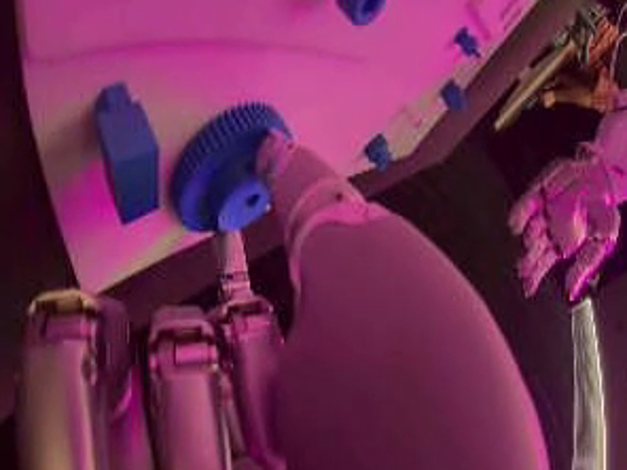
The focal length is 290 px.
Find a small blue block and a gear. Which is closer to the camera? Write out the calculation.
Small blue block: pixel (128, 151), depth ~ 5.7 cm
Gear: pixel (225, 166), depth ~ 11.0 cm
Comparison: 5.7 < 11.0
Answer: small blue block
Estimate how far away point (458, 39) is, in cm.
17.4
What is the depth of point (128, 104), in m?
0.060
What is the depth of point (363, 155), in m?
0.258
